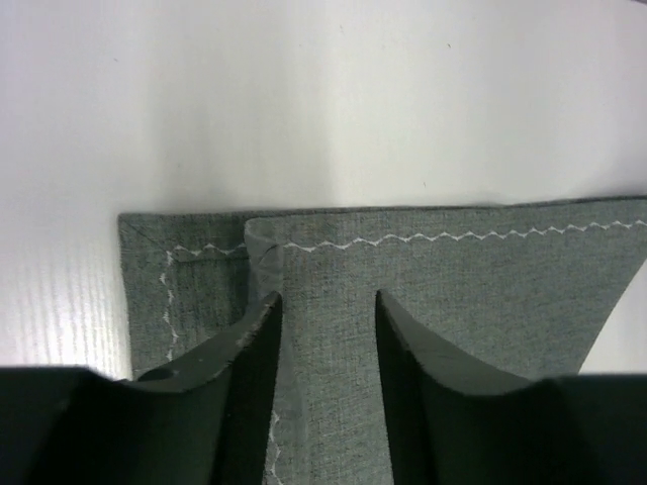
| 3D dist the spot at (179, 114) to the spot at (96, 89) | 0.04 m |
| the spot at (179, 114) z-depth | 0.21 m |
| measured depth of the spot at (313, 413) | 0.25 m |
| the spot at (353, 418) depth | 0.26 m |
| 3D distance between the spot at (269, 137) and the spot at (59, 184) | 0.11 m |
| depth to the spot at (269, 137) | 0.23 m |
